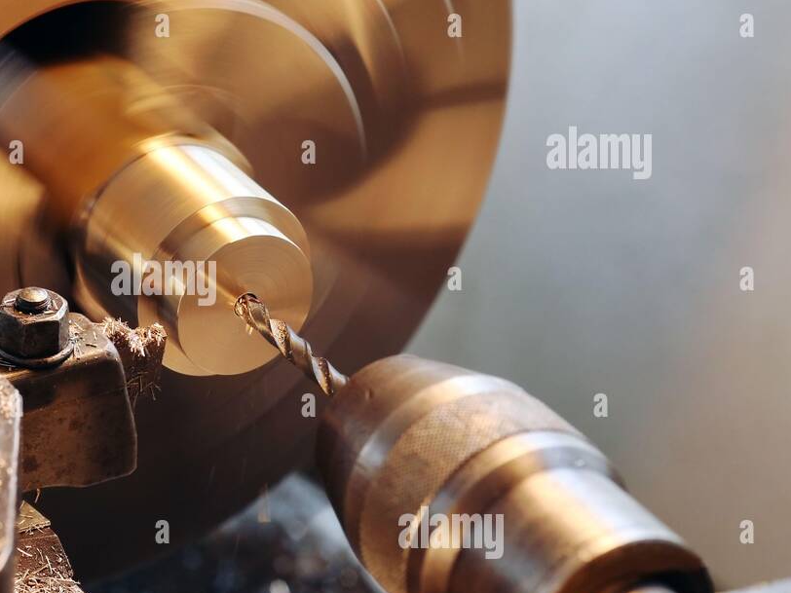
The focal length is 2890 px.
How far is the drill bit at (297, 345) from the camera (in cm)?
67.2
